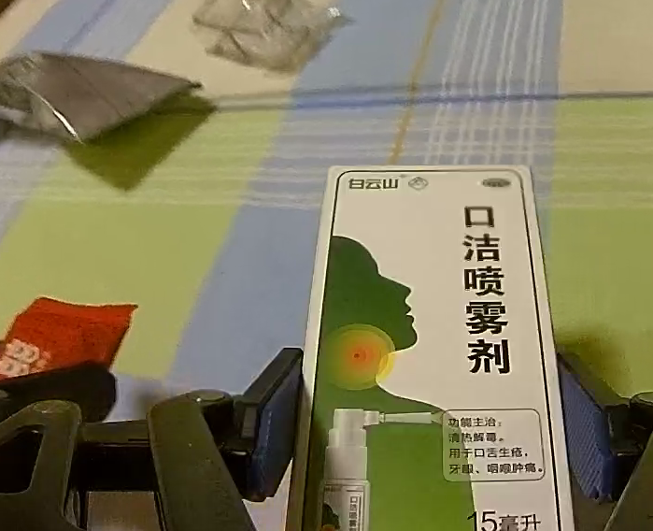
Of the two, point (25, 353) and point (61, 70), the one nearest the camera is point (25, 353).
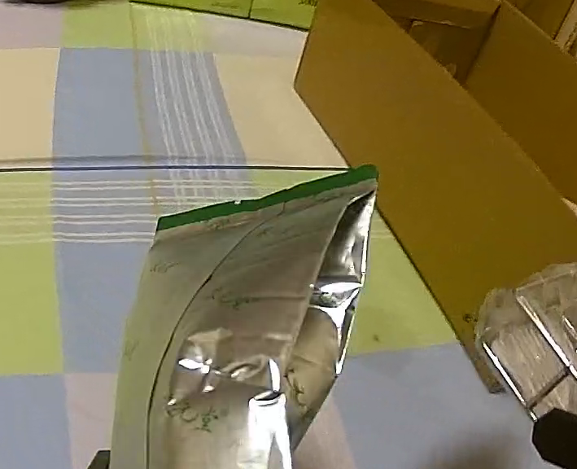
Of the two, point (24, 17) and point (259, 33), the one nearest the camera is point (24, 17).
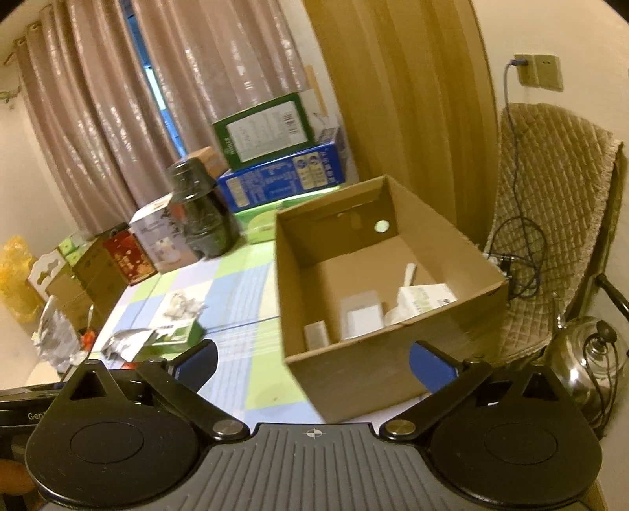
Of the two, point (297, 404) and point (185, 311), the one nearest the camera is point (297, 404).
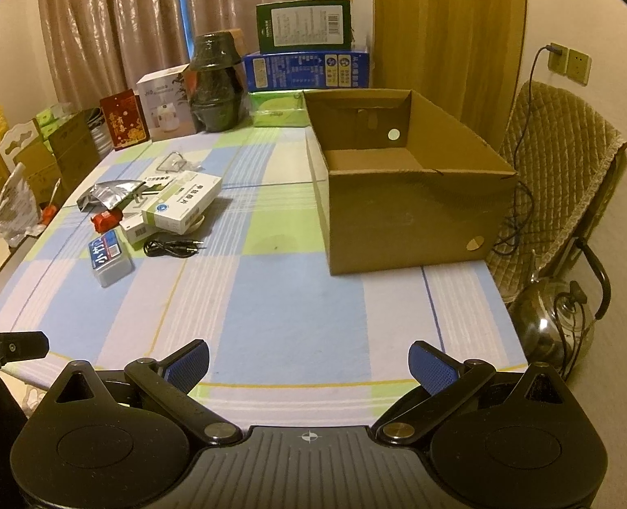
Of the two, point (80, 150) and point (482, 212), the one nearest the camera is point (482, 212).
